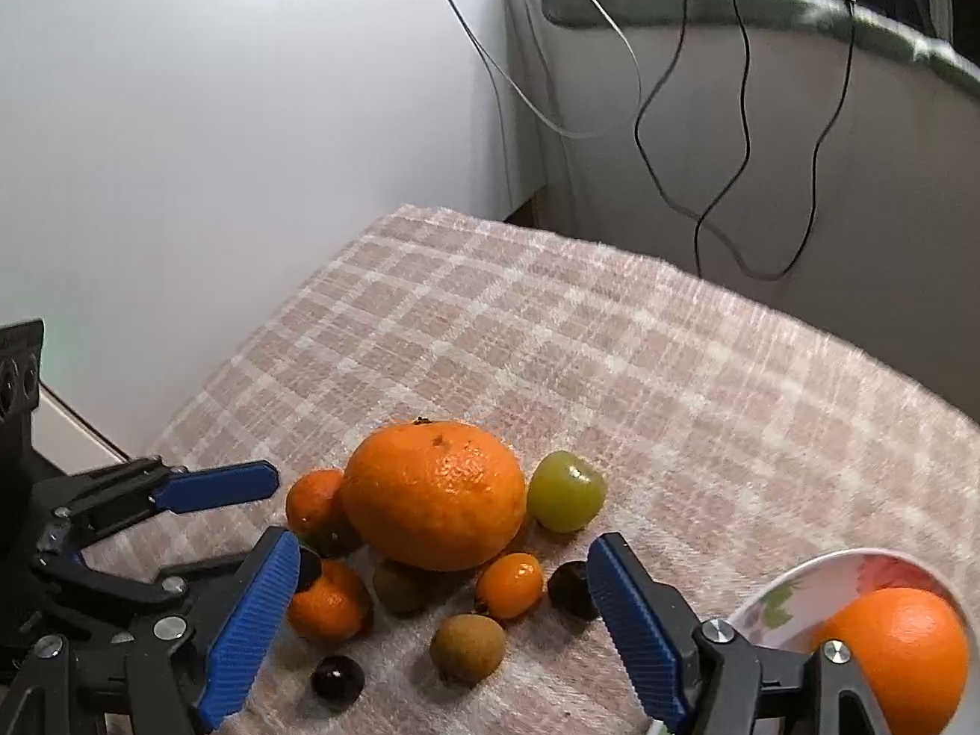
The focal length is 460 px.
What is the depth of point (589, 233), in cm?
60.8
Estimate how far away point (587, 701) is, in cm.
14.9
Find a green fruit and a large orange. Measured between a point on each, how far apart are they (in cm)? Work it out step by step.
Green fruit: at (567, 491), depth ≈ 17.9 cm
Large orange: at (434, 495), depth ≈ 15.6 cm
Gap in the image plane ≈ 5.3 cm
Depth gap = 17.9 - 15.6 = 2.3 cm
Straight-line distance = sqrt(gap in the image plane^2 + depth gap^2) = sqrt(5.3^2 + 2.3^2) = 5.8 cm
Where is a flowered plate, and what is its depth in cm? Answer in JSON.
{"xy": [782, 616], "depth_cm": 12.1}
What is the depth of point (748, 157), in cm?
34.8
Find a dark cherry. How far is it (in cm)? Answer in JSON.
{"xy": [338, 680], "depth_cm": 16.3}
